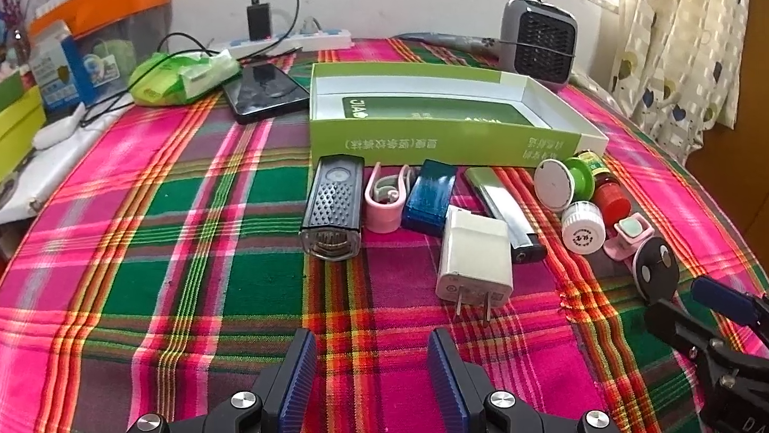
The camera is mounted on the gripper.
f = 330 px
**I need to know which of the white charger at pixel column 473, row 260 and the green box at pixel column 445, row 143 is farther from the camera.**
green box

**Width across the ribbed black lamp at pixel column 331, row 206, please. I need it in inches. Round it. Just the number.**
1

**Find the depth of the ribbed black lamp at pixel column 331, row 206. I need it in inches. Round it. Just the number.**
6

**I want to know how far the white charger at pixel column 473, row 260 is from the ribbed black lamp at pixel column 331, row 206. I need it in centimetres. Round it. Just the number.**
7

